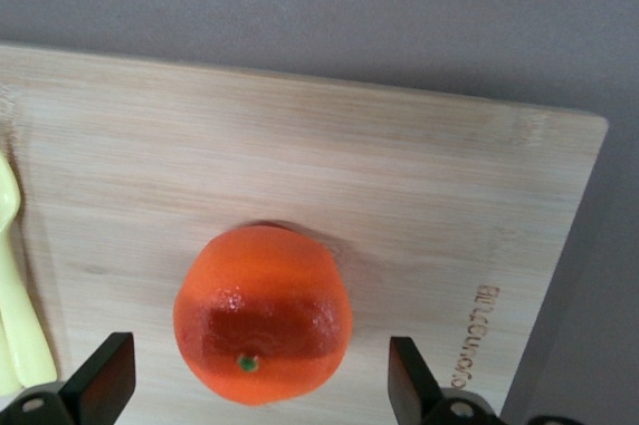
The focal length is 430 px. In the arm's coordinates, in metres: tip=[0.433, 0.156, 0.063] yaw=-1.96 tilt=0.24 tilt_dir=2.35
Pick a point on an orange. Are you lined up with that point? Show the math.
Orange: pixel (265, 319)
Spot straight below the gripper: (262, 360)
Offset right in the picture ≈ 0.002 m
Offset up in the picture ≈ 0.017 m
Picture right, in the arm's axes = (cos(yaw), sin(yaw)) = (cos(-1.96), sin(-1.96)) = (-0.379, -0.925)
Picture up, in the arm's axes = (-sin(yaw), cos(yaw)) = (0.925, -0.379)
Move = offset right × picture right + offset up × picture up = 0.002 × (-0.379, -0.925) + 0.017 × (0.925, -0.379) = (0.015, -0.008) m
Goal = tip + move = (0.433, 0.156) + (0.015, -0.008) = (0.448, 0.148) m
Distance to move = √(0.015² + (-0.008)²) = 0.017 m
Lined up (within 0.02 m)? 0.017 < 0.02, so yes
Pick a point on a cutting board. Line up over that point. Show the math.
Cutting board: pixel (440, 197)
Spot straight below the gripper: (262, 360)
Offset right in the picture ≈ 0.074 m
Offset up in the picture ≈ 0.048 m
Picture right, in the arm's axes = (cos(yaw), sin(yaw)) = (cos(-1.96), sin(-1.96)) = (-0.379, -0.925)
Picture up, in the arm's axes = (-sin(yaw), cos(yaw)) = (0.925, -0.379)
Move = offset right × picture right + offset up × picture up = 0.074 × (-0.379, -0.925) + 0.048 × (0.925, -0.379) = (0.016, -0.087) m
Goal = tip + move = (0.433, 0.156) + (0.016, -0.087) = (0.449, 0.069) m
Distance to move = √(0.016² + (-0.087)²) = 0.088 m
Already lined up (within 0.02 m)? 0.088 ≥ 0.02, so no
